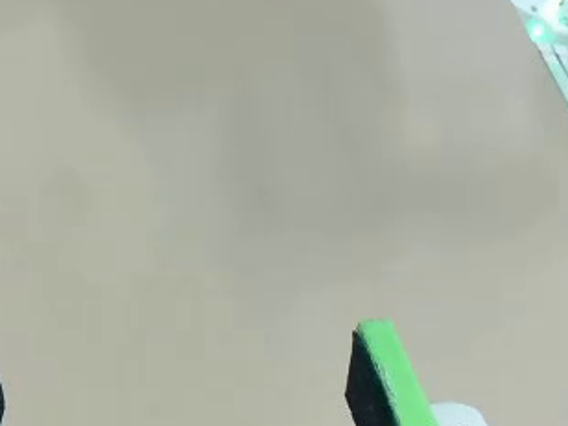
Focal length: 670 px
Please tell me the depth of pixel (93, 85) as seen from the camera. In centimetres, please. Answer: 41.1 centimetres
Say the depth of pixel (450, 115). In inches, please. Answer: 18.7 inches
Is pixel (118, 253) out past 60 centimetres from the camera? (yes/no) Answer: no
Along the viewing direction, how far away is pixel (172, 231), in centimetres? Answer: 36.0 centimetres
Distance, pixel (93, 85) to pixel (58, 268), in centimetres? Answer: 13.7 centimetres
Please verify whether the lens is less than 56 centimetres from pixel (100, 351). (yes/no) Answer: yes
